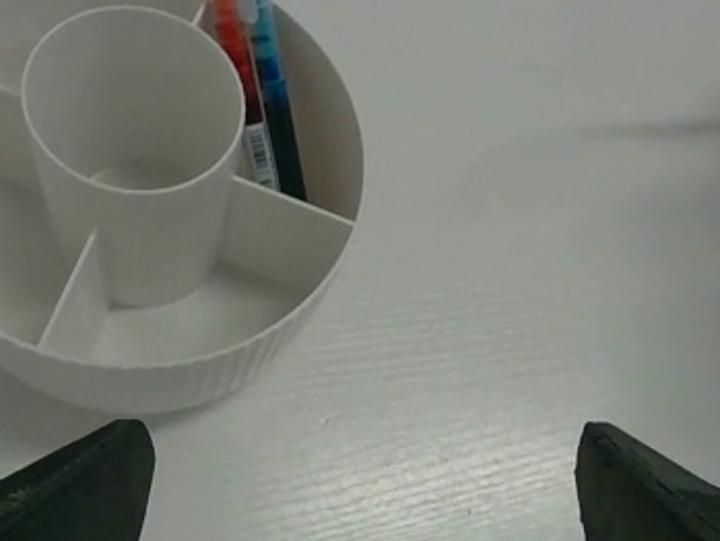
[request] How far away from the viewer does the point at column 31, row 168 sit? Reply in plain English.
[reply] I'd say 30.3 cm.
[request] which one closer to camera, the point at column 712, row 259 or the point at column 56, row 62? Reply in plain English.
[reply] I'd say the point at column 56, row 62.
[request] how far away is the point at column 395, row 135 from the camera in this shot
Reply in plain English.
[reply] 39.2 cm or so.
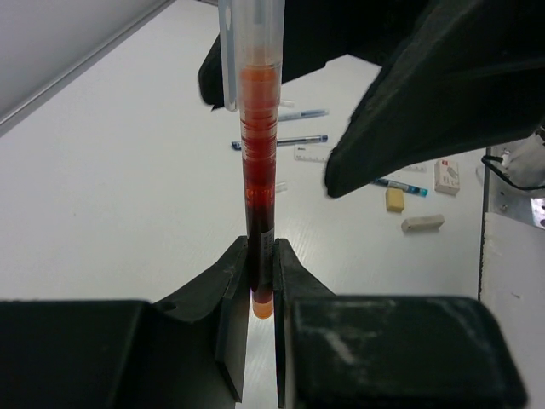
[request] How far away from the viewer does the point at column 516, row 247 sit? Reply in plain English.
[reply] I'd say 44.9 cm.
[request] which one closer to camera, the point at column 455, row 34 or the point at column 392, row 250? Reply in plain English.
[reply] I'd say the point at column 455, row 34.
[request] how far away is the point at column 178, row 273 from the camera in this shot
Reply in plain English.
[reply] 39.3 cm or so.
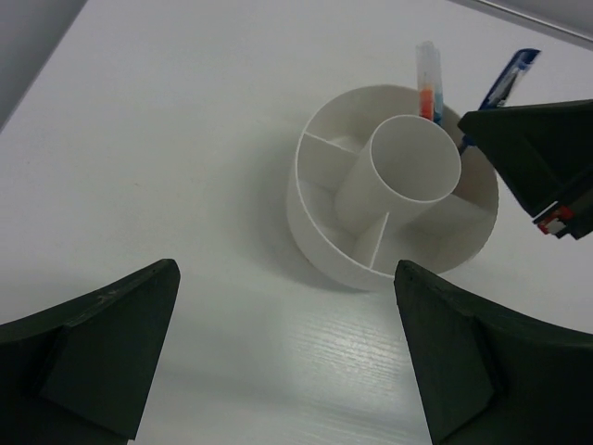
[request] How far away from the viewer does the point at column 444, row 249 sit? Reply in plain English.
[reply] I'd say 29.1 cm.
[request] which one closer to camera, the point at column 540, row 400 or the point at column 442, row 16? Reply in plain English.
[reply] I'd say the point at column 540, row 400.
[request] how far away is the point at column 132, row 216 from the camera in this shot
Reply in plain English.
[reply] 30.6 cm or so.
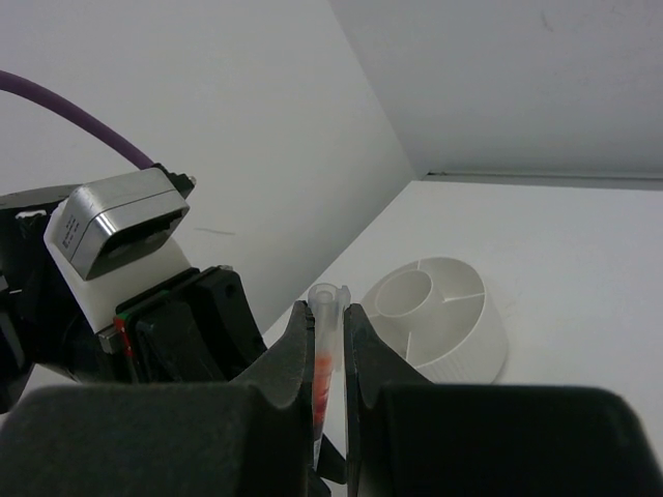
[request] How far away from the viewer does the point at column 546, row 297 sit? Reply in plain English.
[reply] I'd say 45.1 cm.
[request] which one closer to camera, the point at column 461, row 189 or the point at column 606, row 273? Reply in plain English.
[reply] I'd say the point at column 606, row 273.
[request] how far away is the point at column 267, row 335 from the camera in this shot
Reply in plain English.
[reply] 68.5 cm or so.
